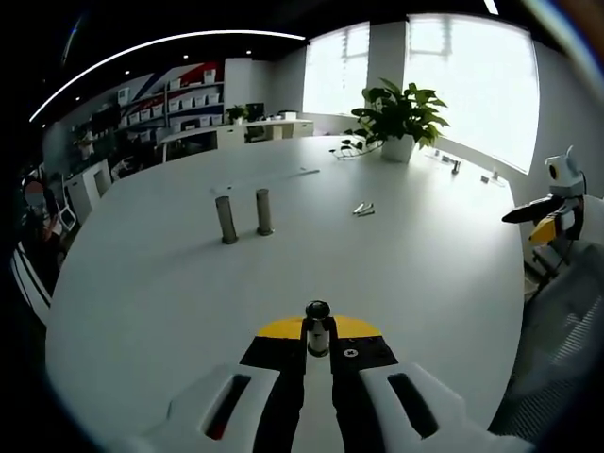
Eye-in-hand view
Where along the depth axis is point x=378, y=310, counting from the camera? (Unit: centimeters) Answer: 18.9 cm.
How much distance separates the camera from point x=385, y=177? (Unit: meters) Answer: 0.549 m.
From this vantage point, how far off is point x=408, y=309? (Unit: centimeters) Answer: 18.8 cm.
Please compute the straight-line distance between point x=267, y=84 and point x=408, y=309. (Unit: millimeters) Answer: 5834 mm.
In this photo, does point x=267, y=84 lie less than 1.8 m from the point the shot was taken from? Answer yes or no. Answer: No.
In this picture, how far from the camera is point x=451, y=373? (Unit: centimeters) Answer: 11.8 cm.
